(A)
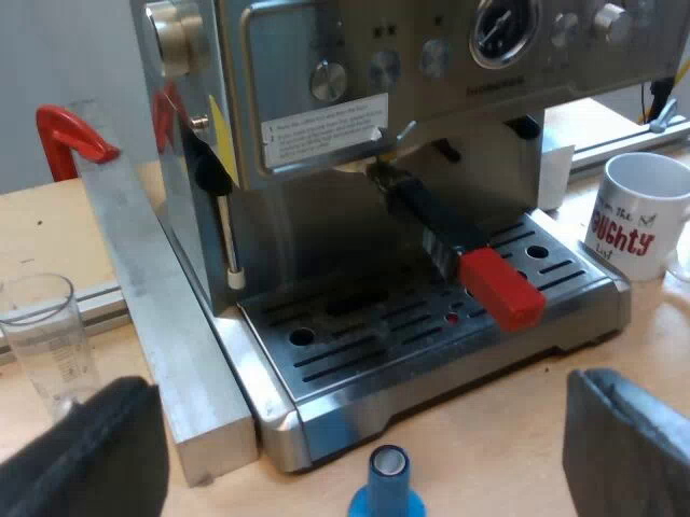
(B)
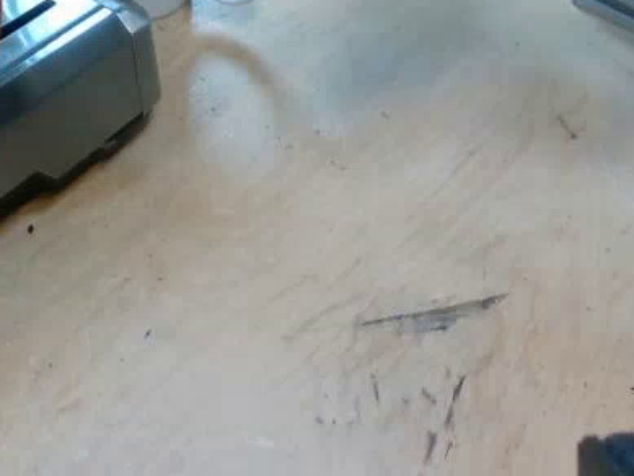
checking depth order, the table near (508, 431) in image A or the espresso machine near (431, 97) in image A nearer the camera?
the espresso machine
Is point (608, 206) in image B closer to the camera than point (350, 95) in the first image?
no
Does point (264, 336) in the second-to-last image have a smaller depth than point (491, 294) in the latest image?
no
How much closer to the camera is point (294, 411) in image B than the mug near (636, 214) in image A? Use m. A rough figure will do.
0.23 metres
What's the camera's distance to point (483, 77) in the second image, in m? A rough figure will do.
approximately 0.51 metres
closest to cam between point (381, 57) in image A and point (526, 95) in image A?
point (381, 57) in image A
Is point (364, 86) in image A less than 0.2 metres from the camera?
no
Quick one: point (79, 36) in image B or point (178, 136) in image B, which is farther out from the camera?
point (178, 136) in image B
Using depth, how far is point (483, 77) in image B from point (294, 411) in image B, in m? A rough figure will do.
approximately 0.24 metres
